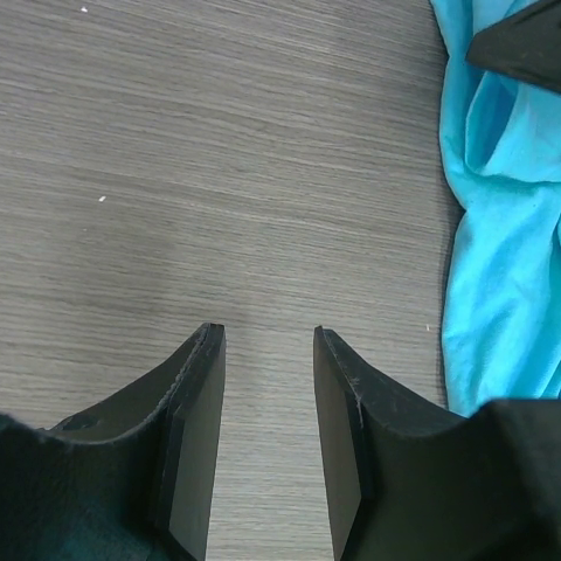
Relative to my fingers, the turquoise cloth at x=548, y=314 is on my right.
